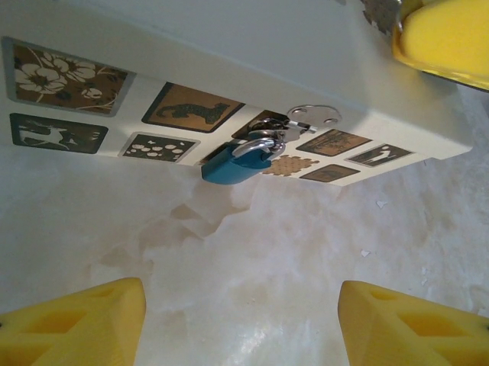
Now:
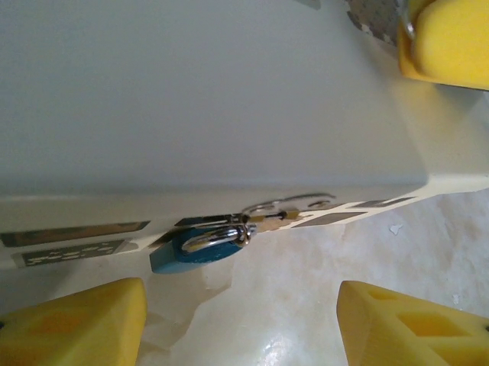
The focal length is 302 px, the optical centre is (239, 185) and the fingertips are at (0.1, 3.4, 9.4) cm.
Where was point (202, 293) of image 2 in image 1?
[228, 207]
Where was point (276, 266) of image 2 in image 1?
[284, 204]
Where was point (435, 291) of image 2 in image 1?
[407, 260]
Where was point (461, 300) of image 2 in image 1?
[428, 272]
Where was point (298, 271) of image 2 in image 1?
[299, 212]
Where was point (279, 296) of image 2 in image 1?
[283, 226]
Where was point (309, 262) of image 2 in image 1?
[308, 208]
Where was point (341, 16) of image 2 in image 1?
[358, 12]
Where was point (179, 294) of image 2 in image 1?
[213, 204]
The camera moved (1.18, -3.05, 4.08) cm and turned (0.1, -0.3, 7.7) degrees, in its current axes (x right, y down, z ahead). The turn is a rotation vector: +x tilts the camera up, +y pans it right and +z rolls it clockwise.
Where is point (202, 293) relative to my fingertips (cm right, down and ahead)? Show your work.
Match in image 1: (228, 207)
Lens distortion: small
Corrected for the turn = (228, 207) rotated by (-0.1, 0.3, -7.7) degrees = (233, 209)
Disparity in y = 209 − 293 = -84 px
Pixels from centre = 209 − 185 = 24 px
Depth = (focal length × move down − pixels from centre × move ahead) / disparity = (302 × (-3.05) − 24 × 4.08) / (-84) = (-921.1 − 97.92) / (-84) = -1019.02 / (-84) = 12.1 cm
Right of the camera = (x − centre x) × depth / focal length = (202 − 239) × 12.1 / 302 = -1.5 cm
Down from the camera = (y − centre y) × depth / focal length = (293 − 185) × 12.1 / 302 = 4.3 cm
Offset = (right, down, depth) − fingertips = (-1.5, 4.3, 12.1) − (0.1, 3.4, 9.4) = (-1.6, 0.9, 2.7) cm
Between the fingers? no
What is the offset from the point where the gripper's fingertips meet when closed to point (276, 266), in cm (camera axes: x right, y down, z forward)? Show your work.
Match in image 1: (284, 204)
Lens distortion: small
Corrected for the turn = (284, 204) rotated by (-0.1, 0.3, -7.7) degrees = (288, 198)
Disparity in y = 198 − 266 = -68 px
Pixels from centre = 198 − 185 = 13 px
Depth = (focal length × move down − pixels from centre × move ahead) / disparity = (302 × (-3.05) − 13 × 4.08) / (-68) = (-921.1 − 53.04) / (-68) = -974.14 / (-68) = 14.3 cm
Right of the camera = (x − centre x) × depth / focal length = (276 − 239) × 14.3 / 302 = 1.8 cm
Down from the camera = (y − centre y) × depth / focal length = (266 − 185) × 14.3 / 302 = 3.8 cm
Offset = (right, down, depth) − fingertips = (1.8, 3.8, 14.3) − (0.1, 3.4, 9.4) = (1.7, 0.4, 4.9) cm
Between the fingers? no
